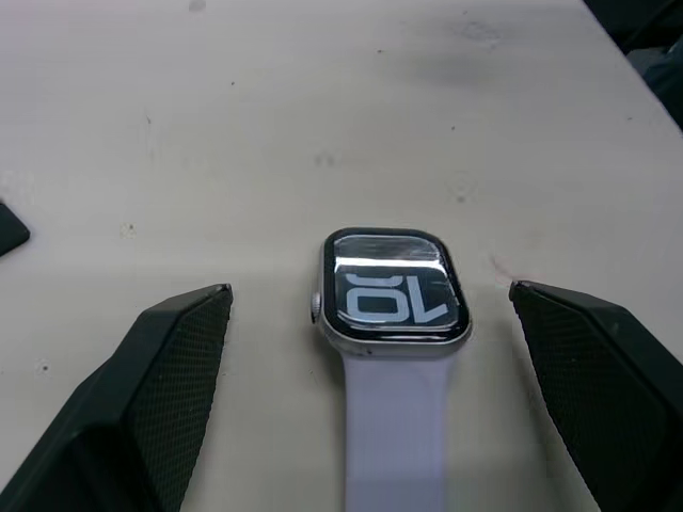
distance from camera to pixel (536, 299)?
9.1 centimeters
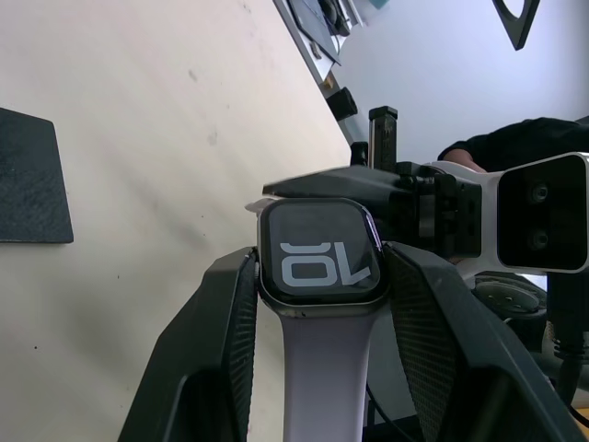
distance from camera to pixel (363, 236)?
10.4 centimeters
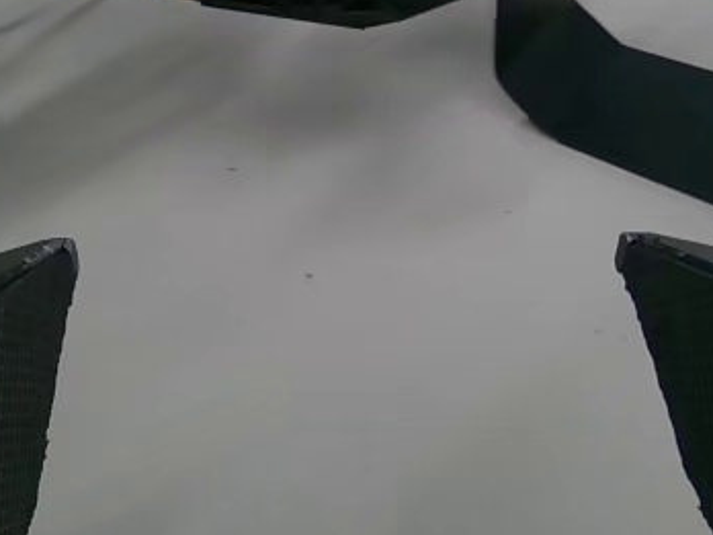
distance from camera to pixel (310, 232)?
26.5 centimeters
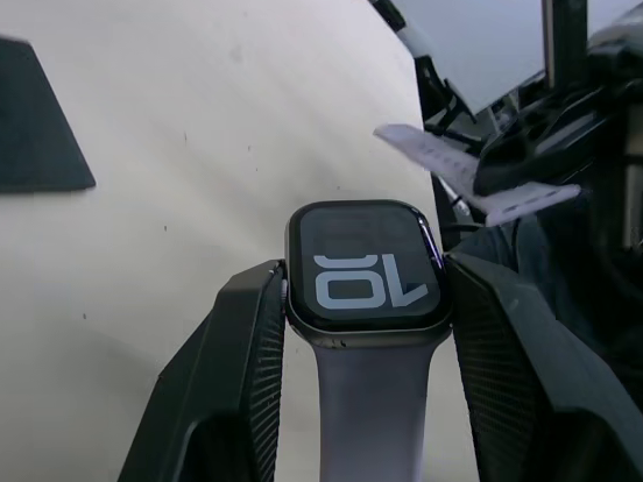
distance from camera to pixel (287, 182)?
24.0 centimeters
